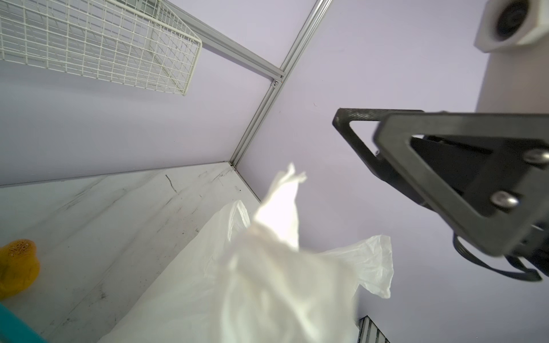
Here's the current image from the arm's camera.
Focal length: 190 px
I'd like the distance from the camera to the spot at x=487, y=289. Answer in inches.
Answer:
About 18.5 in.
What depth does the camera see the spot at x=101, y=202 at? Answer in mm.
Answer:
About 434 mm.
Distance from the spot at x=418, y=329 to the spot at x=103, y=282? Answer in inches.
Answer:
About 31.5 in.
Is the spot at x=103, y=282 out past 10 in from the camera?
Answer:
Yes.
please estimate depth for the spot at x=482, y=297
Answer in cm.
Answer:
About 47.6 cm.
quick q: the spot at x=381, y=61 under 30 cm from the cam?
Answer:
No.
